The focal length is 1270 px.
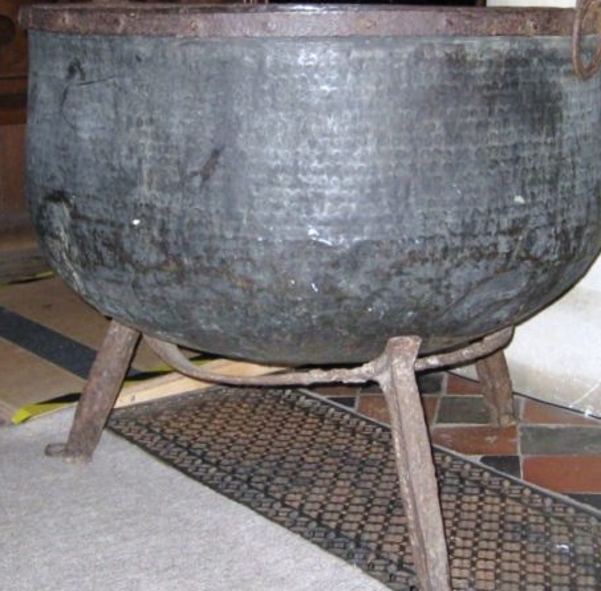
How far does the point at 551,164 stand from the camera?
1.47 m

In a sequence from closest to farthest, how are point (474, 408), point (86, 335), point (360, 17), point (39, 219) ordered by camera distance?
point (360, 17) < point (39, 219) < point (474, 408) < point (86, 335)

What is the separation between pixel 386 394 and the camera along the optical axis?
1.50 m

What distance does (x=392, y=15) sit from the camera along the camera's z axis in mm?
1319

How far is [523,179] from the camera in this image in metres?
1.44

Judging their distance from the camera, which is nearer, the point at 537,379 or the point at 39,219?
the point at 39,219

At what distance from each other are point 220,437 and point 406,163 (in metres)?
0.79

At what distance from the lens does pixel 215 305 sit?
1459 mm

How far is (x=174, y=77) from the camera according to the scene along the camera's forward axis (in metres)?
1.40

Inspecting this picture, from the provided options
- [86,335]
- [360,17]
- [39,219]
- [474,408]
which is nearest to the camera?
[360,17]

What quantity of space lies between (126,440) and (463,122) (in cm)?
88

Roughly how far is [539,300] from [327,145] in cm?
39

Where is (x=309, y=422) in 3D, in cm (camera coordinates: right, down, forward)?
(2, 21, 209)

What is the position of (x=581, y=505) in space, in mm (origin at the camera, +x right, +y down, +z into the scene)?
(391, 292, 1766)

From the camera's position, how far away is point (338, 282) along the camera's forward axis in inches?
54.9

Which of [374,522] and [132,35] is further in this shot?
[374,522]

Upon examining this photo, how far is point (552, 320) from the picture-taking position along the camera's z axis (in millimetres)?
2149

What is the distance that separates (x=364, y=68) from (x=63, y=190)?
0.44m

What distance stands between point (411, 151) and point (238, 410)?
892 millimetres

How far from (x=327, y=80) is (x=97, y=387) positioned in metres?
0.72

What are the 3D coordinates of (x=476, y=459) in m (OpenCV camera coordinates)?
(0.27, 0.25, 1.95)

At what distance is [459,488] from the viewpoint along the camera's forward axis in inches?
72.0

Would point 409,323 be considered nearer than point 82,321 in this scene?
Yes
